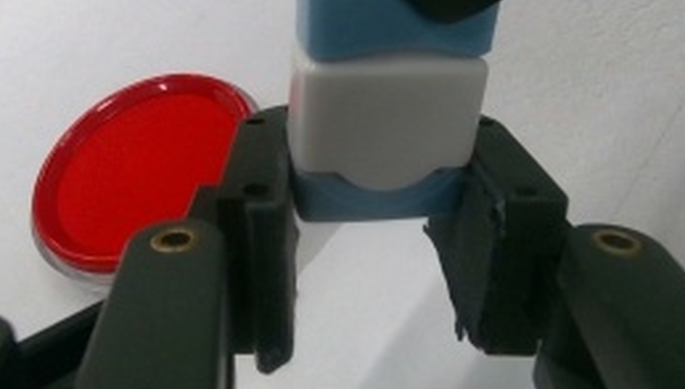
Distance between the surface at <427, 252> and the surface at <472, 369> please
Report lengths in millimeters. 33 mm.
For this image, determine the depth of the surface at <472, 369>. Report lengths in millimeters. 133 mm.
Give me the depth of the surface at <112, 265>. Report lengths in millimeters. 157 mm.
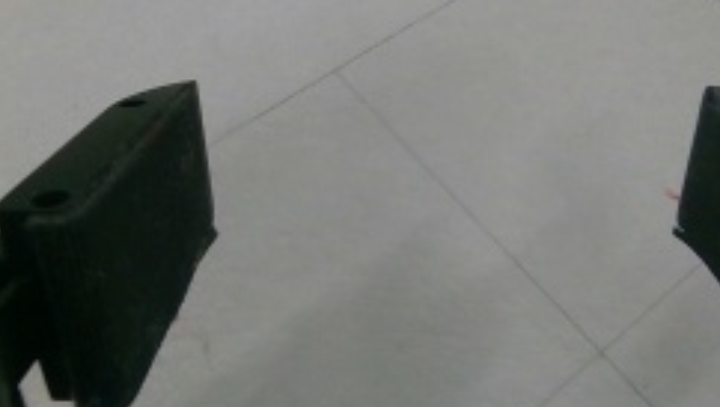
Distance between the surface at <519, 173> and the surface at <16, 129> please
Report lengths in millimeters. 121 mm.
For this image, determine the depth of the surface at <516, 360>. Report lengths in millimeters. 123 mm.
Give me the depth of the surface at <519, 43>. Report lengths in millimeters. 162 mm.
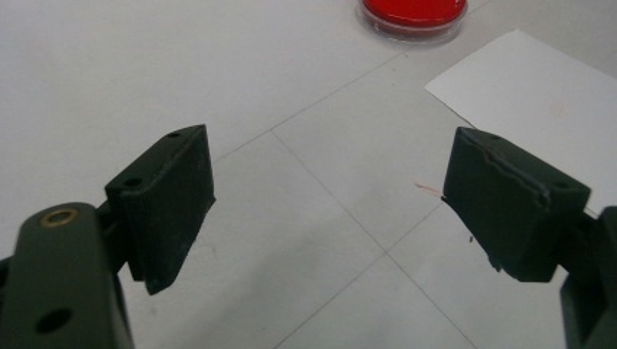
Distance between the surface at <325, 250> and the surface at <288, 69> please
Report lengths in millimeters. 125 mm.
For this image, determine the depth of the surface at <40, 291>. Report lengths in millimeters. 50 mm.
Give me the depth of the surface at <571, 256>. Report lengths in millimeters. 67 mm.
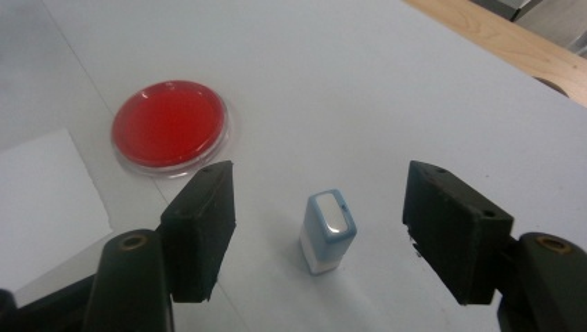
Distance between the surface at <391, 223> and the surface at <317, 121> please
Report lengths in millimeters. 91 mm.
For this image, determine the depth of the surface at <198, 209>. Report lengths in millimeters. 73 mm.
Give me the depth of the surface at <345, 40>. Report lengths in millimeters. 278 mm.
